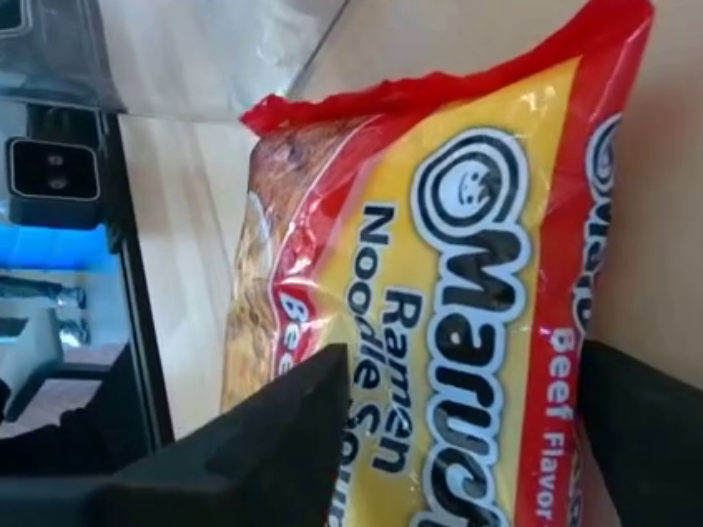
**Question:** Estimate the distance that separates the spot at (514, 228) and the spot at (346, 401). [centimetres] Round it.
**Answer:** 4 centimeters

**Question:** quick q: the spot at (316, 98) farther from cam than the spot at (346, 401)? True or false?
**Answer:** true

**Question:** Please tell me the depth of the spot at (514, 228) as seen from the camera. [centimetres] Round it.
**Answer:** 8 centimeters

**Question:** What distance separates the spot at (693, 9) from the spot at (690, 368) in centimetres? Round it.
**Answer:** 6 centimeters

**Question:** Give me the depth of the spot at (517, 376). [centimetres] Round it.
**Answer:** 8 centimeters

**Question:** How far into the scene is the spot at (693, 9), counting from the camera in centimetres? Round it.
**Answer:** 8 centimeters

**Question:** Please report the distance between the lens and the spot at (431, 316). [centimetres] Round it.
**Answer:** 9 centimeters

**Question:** Straight-line distance, the spot at (316, 98) to the spot at (431, 316) in centimetres? Round it.
**Answer:** 10 centimeters

